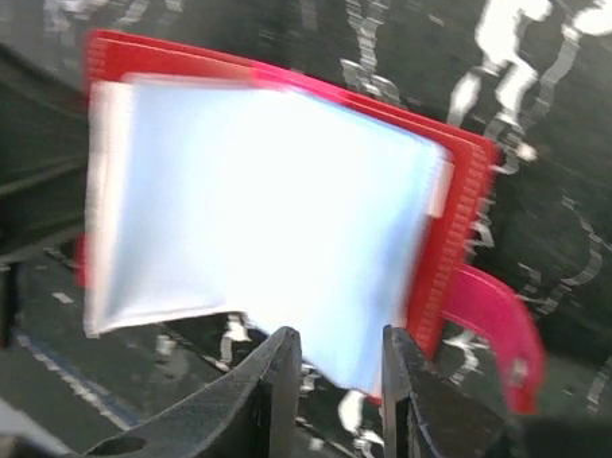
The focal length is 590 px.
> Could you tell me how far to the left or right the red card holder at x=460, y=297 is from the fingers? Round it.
right: 0.04 meters
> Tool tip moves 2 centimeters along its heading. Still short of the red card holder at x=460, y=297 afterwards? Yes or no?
yes
